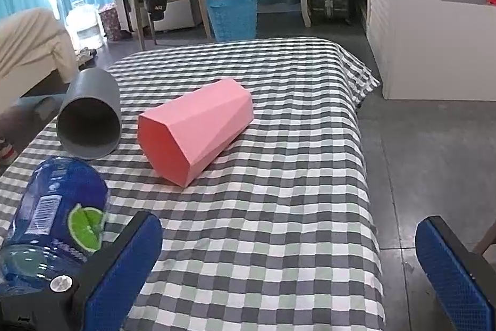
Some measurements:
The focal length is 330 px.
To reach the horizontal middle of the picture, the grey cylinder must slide right.
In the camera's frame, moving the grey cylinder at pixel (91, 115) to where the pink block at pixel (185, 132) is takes 0.157 m right, 0.016 m down and 0.100 m back.
